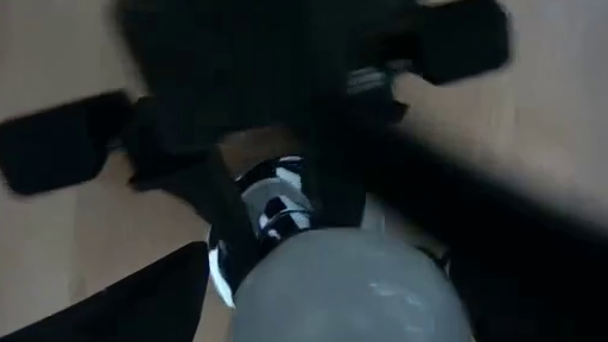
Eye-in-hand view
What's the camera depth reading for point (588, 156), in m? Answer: 0.258
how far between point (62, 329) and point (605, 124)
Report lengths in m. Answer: 0.317
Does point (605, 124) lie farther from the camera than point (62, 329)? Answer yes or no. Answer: Yes.
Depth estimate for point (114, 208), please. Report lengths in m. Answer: 0.198
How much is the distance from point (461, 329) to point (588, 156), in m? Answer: 0.225
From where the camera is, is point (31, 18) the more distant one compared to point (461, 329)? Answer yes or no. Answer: Yes.
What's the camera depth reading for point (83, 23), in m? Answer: 0.201
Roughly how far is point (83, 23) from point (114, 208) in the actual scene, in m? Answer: 0.098
